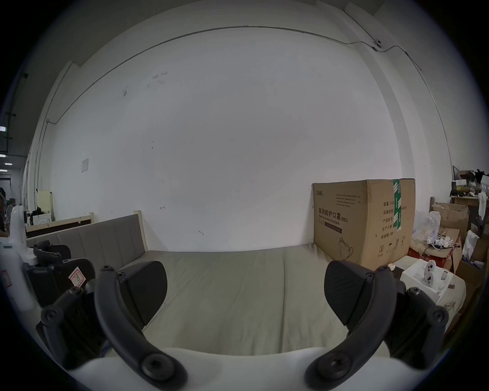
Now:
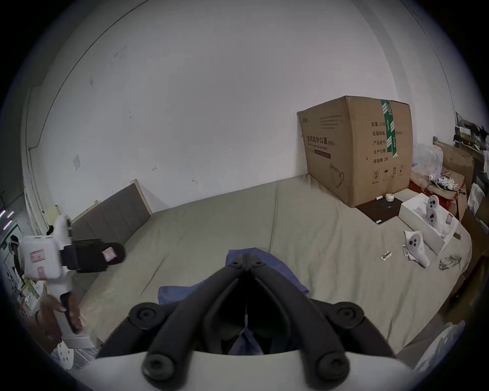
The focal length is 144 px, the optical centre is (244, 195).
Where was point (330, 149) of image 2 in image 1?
[343, 224]
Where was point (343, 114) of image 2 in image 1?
[361, 196]
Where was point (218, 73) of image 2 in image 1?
[248, 132]
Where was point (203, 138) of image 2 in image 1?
[220, 192]
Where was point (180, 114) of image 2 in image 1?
[203, 162]
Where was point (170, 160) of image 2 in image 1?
[181, 204]
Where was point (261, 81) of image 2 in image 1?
[285, 149]
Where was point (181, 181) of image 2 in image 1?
[186, 229]
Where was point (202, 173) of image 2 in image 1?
[211, 227]
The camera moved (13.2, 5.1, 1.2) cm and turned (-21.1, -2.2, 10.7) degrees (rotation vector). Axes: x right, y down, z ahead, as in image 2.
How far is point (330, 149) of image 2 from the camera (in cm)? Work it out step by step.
Same point in image 1: (343, 224)
Lens distortion: too large to triangulate
Depth: about 65.7 cm
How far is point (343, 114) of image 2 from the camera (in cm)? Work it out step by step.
Same point in image 1: (361, 196)
Lens distortion: too large to triangulate
Depth: about 44.8 cm
